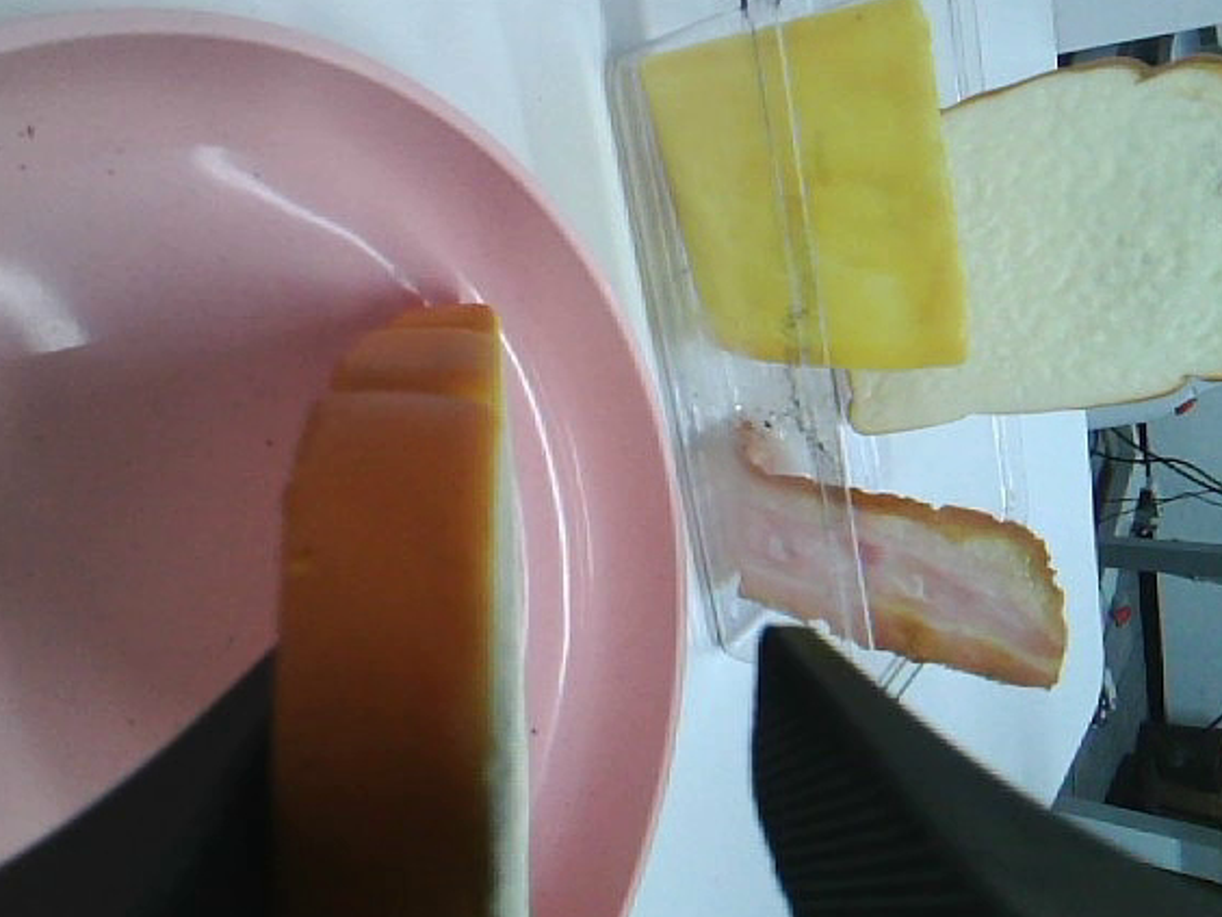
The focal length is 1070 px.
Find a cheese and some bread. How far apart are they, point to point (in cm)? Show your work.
Cheese: at (837, 272), depth ≈ 25.1 cm
Bread: at (1093, 174), depth ≈ 31.5 cm
Offset in the image plane ≈ 9.9 cm
Depth offset = 31.5 − 25.1 = 6.4 cm
Total distance = √(offset in the image plane² + depth offset²) = √(9.9² + 6.4²) = 11.8 cm
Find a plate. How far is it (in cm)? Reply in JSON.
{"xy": [131, 224], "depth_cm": 17.0}
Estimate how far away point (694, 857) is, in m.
0.316
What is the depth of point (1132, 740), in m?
3.111
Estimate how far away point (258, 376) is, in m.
0.190
